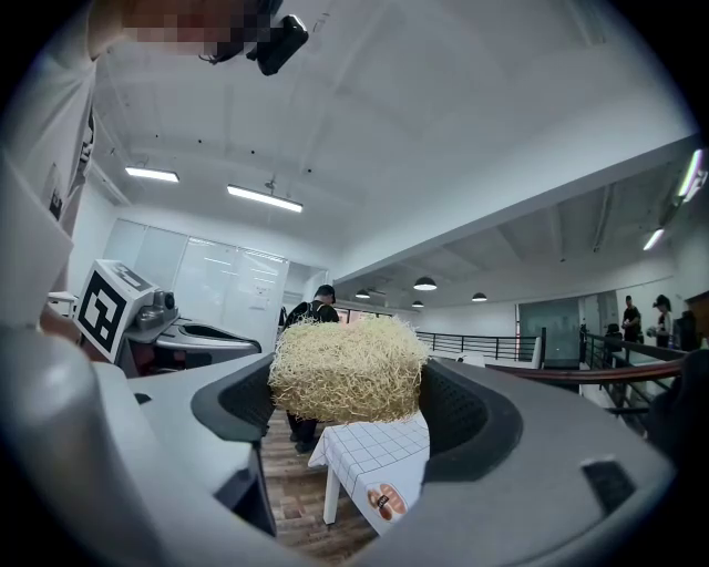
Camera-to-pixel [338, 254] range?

About 4.00 m.

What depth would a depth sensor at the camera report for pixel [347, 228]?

About 3.87 m.

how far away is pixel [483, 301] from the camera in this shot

About 5.09 m.

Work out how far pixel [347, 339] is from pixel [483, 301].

About 6.94 m.

